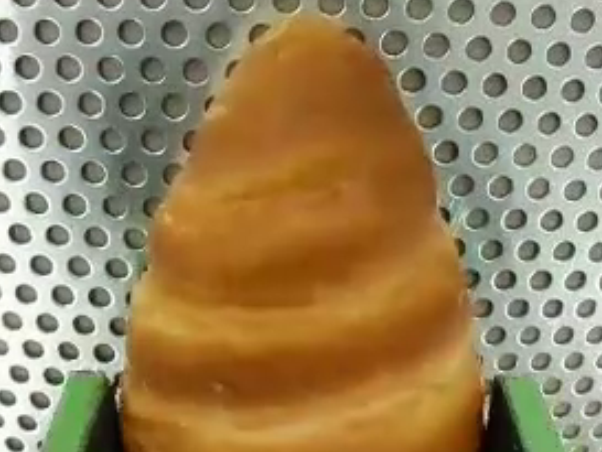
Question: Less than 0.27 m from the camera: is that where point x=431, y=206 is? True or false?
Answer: true

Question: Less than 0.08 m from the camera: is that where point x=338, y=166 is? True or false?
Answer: false

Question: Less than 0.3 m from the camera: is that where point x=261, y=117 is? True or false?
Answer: true

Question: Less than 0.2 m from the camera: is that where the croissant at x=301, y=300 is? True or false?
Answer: true

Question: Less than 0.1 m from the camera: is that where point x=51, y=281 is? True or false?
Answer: false

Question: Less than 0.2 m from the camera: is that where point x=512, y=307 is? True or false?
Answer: true

